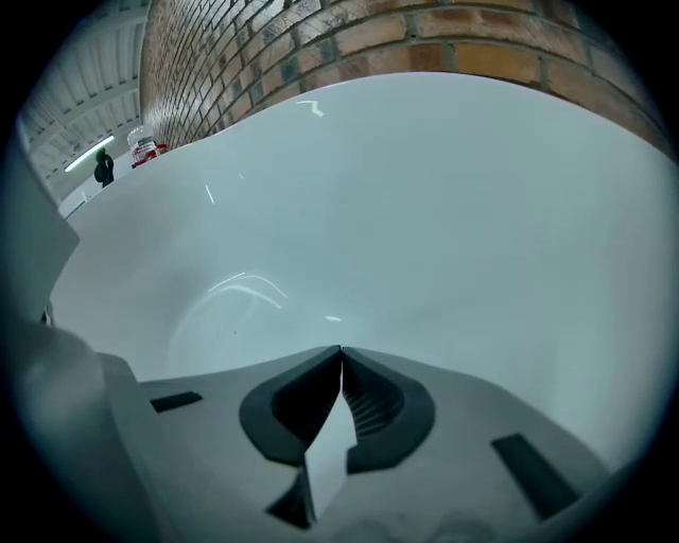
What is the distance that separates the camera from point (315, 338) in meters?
0.340

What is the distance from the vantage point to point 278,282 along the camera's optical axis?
1.338 ft

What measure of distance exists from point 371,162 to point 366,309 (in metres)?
0.251

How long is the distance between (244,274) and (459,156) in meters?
0.564

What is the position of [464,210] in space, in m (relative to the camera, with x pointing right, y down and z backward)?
(0.141, -0.065, -0.150)

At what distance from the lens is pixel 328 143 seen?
19.5cm

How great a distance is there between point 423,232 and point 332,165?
16.2 centimetres

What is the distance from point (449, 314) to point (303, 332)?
297 mm

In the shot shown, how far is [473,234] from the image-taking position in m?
0.155

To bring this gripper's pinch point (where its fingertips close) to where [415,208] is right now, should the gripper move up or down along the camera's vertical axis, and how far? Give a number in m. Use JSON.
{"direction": "up", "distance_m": 0.128}

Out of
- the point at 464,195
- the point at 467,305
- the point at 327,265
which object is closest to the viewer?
the point at 464,195

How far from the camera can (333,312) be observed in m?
0.354

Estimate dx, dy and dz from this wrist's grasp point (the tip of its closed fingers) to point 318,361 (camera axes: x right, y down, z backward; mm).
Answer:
(-6, 1, 23)

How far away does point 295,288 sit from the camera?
0.384m

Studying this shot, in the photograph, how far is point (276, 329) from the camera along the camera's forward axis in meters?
0.362

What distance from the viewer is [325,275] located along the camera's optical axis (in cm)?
33.7

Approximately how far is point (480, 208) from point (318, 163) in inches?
8.95

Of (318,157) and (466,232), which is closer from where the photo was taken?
(466,232)

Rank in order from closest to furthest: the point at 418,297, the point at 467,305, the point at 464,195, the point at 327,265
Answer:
the point at 464,195, the point at 467,305, the point at 418,297, the point at 327,265

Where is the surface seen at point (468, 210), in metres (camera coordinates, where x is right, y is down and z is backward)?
(0.145, -0.065, -0.147)

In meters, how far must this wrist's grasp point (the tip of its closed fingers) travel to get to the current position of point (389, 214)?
0.180

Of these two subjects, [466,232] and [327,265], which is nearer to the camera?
[466,232]

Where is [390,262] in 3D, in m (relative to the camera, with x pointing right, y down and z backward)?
(0.080, -0.008, -0.248)

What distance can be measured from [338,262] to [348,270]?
0.025m

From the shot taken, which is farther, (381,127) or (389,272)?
(389,272)

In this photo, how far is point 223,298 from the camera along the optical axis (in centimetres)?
44.5

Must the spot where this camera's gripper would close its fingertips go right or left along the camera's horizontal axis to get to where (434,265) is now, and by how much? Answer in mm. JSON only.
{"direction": "right", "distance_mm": 139}
